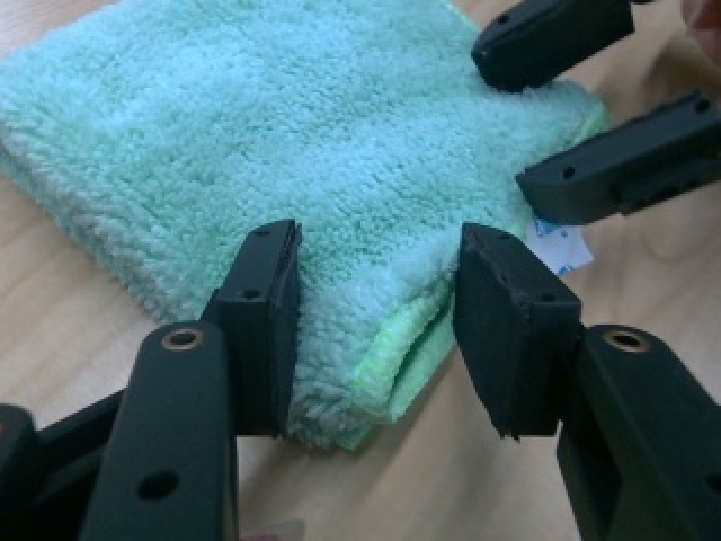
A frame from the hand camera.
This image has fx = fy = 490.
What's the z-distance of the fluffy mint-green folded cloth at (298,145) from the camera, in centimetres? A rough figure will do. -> Approx. 12 centimetres.
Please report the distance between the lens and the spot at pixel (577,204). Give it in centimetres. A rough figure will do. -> Approx. 11 centimetres.
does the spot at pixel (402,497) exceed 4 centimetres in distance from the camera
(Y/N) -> Y.
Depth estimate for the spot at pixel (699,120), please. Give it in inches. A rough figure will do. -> Approx. 4 inches.
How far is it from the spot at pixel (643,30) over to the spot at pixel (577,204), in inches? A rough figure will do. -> Approx. 5 inches.
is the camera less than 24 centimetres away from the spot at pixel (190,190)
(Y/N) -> Y.
